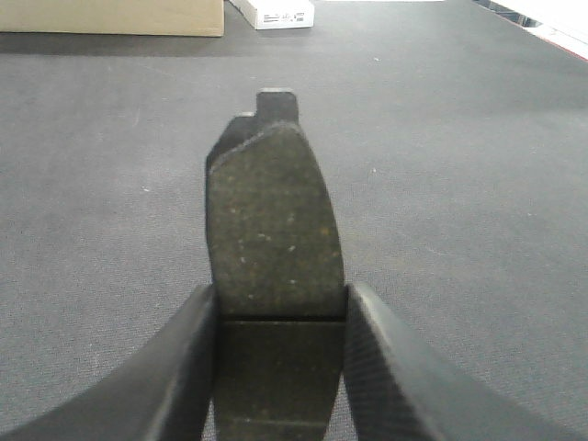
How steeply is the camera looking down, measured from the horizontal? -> 39°.
